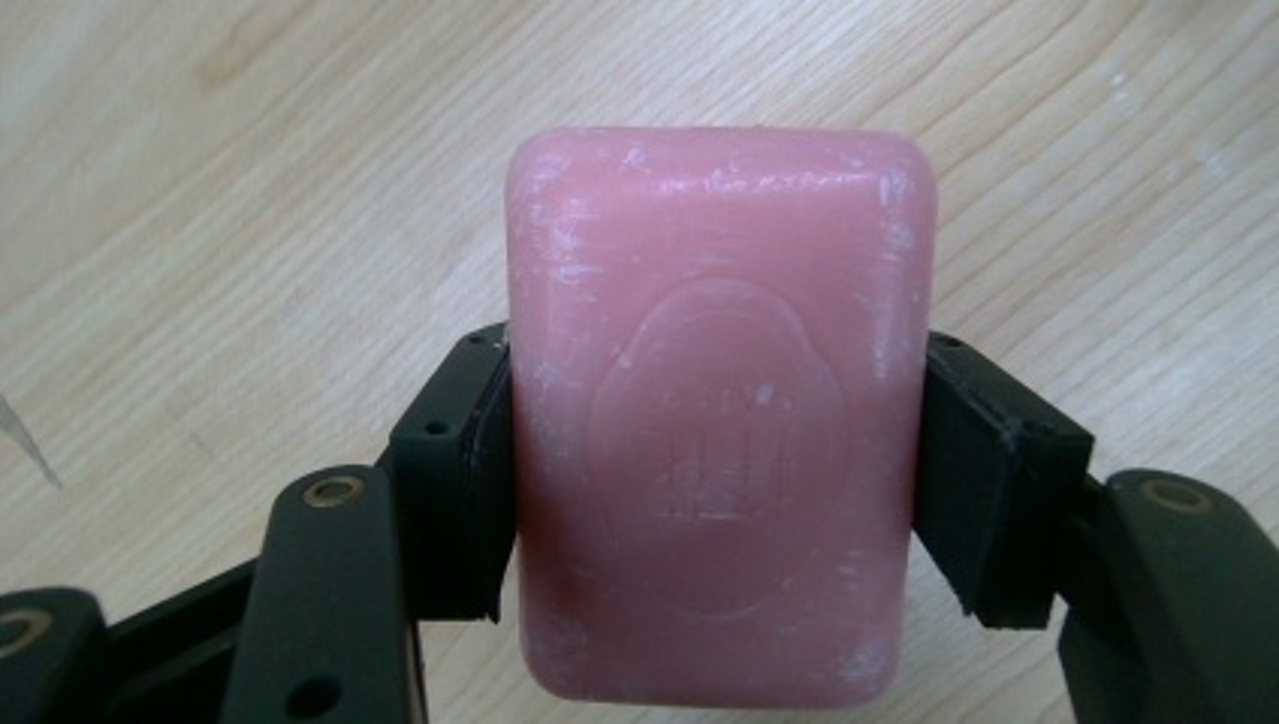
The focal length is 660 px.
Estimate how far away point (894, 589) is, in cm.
8.2
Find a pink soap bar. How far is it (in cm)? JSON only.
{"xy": [722, 248], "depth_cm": 7.3}
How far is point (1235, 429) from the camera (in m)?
0.133
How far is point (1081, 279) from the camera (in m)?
0.132
